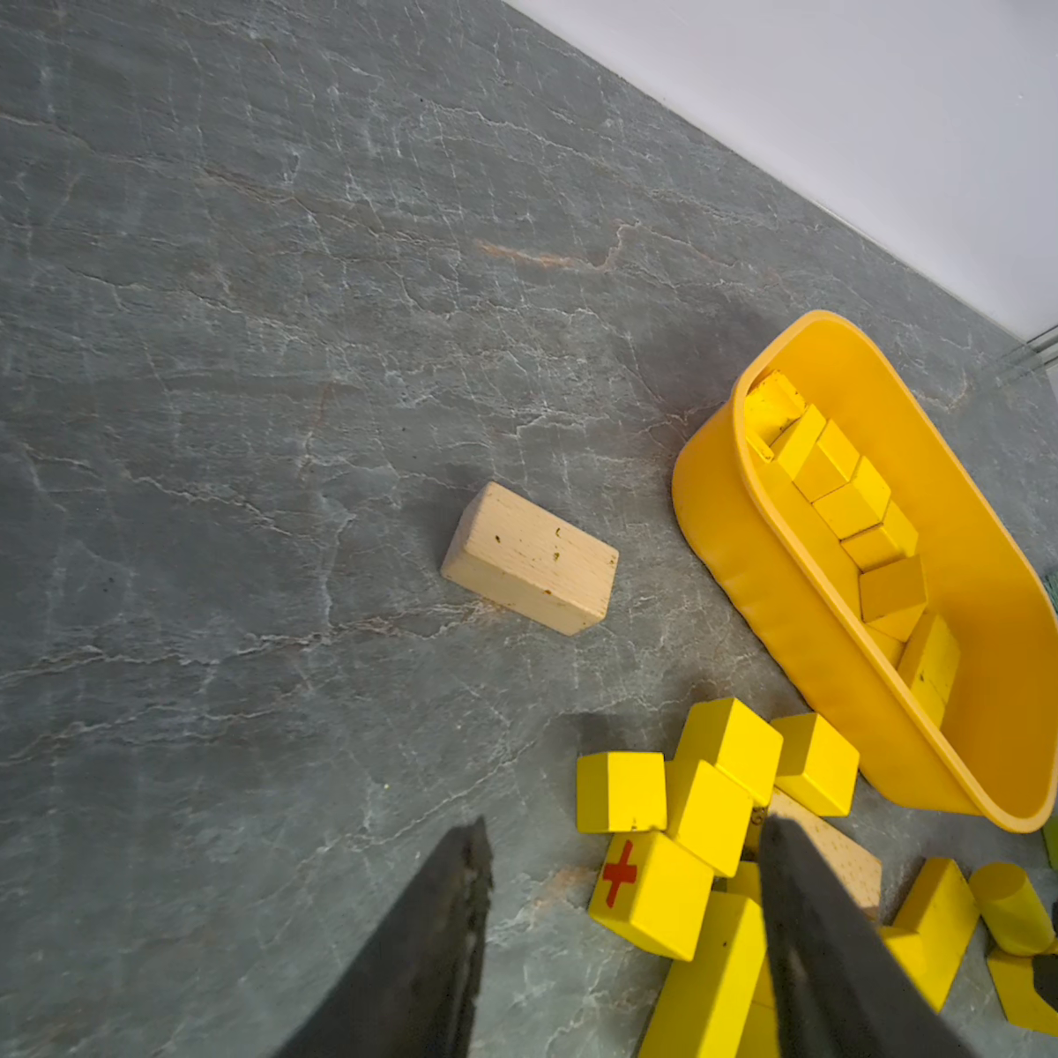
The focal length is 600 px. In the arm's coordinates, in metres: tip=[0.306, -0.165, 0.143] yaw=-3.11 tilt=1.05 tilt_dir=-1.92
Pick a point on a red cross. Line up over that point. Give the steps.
Red cross: pixel (618, 872)
Where the gripper would land: (394, 850)
Offset right in the picture ≈ 0.077 m
Offset up in the picture ≈ -0.006 m
Picture right, in the arm's axes = (cos(yaw), sin(yaw)) = (cos(-3.11), sin(-3.11)) = (-1.000, -0.032)
Picture up, in the arm's axes = (-sin(yaw), cos(yaw)) = (0.032, -1.000)
Move = offset right × picture right + offset up × picture up = 0.077 × (-1.000, -0.032) + (-0.006) × (0.032, -1.000) = (-0.077, 0.004) m
Target = tip + move = (0.306, -0.165) + (-0.077, 0.004) = (0.229, -0.161) m
Length of the move = √((-0.077)² + 0.004²) = 0.077 m
Already lined up (within 0.02 m)? 0.077 ≥ 0.02, so no
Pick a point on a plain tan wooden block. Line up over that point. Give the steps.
Plain tan wooden block: pixel (518, 556)
Where the gripper would land: (394, 850)
Offset right in the picture ≈ 0.022 m
Offset up in the picture ≈ 0.088 m
Picture right, in the arm's axes = (cos(yaw), sin(yaw)) = (cos(-3.11), sin(-3.11)) = (-1.000, -0.032)
Picture up, in the arm's axes = (-sin(yaw), cos(yaw)) = (0.032, -1.000)
Move = offset right × picture right + offset up × picture up = 0.022 × (-1.000, -0.032) + 0.088 × (0.032, -1.000) = (-0.019, -0.089) m
Target = tip + move = (0.306, -0.165) + (-0.019, -0.089) = (0.287, -0.254) m
Length of the move = √((-0.019)² + (-0.089)²) = 0.091 m
Already lined up (within 0.02 m)? 0.091 ≥ 0.02, so no
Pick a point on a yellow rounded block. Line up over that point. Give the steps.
Yellow rounded block: pixel (818, 758)
Where the gripper would land: (394, 850)
Offset right in the picture ≈ 0.168 m
Offset up in the picture ≈ 0.034 m
Picture right, in the arm's axes = (cos(yaw), sin(yaw)) = (cos(-3.11), sin(-3.11)) = (-1.000, -0.032)
Picture up, in the arm's axes = (-sin(yaw), cos(yaw)) = (0.032, -1.000)
Move = offset right × picture right + offset up × picture up = 0.168 × (-1.000, -0.032) + 0.034 × (0.032, -1.000) = (-0.167, -0.039) m
Target = tip + move = (0.306, -0.165) + (-0.167, -0.039) = (0.139, -0.204) m
Length of the move = √((-0.167)² + (-0.039)²) = 0.171 m
Already lined up (within 0.02 m)? 0.171 ≥ 0.02, so no
